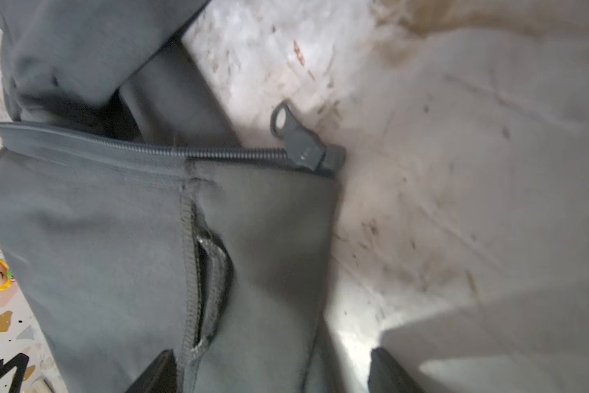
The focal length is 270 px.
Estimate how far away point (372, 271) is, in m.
0.093
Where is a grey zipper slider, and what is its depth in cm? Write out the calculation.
Pixel: (310, 154)
Edges: (291, 159), (313, 132)
Apparent size = √((313 − 291)² + (159 − 132)²) = 35 px
Real size ≈ 1.2 cm
Distance = focal length × real size / apparent size = 270 × 1.2 / 35 = 9.3 cm
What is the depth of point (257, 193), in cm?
10.3
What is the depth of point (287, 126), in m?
0.104
